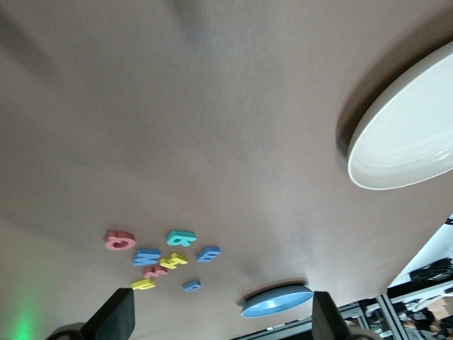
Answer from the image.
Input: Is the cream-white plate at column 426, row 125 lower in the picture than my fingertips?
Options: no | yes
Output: no
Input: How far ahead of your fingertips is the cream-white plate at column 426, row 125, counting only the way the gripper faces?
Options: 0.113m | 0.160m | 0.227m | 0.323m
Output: 0.160m
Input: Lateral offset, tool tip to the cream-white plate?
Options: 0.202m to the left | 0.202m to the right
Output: 0.202m to the right
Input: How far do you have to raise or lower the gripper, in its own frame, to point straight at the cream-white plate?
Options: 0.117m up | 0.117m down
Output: 0.117m up
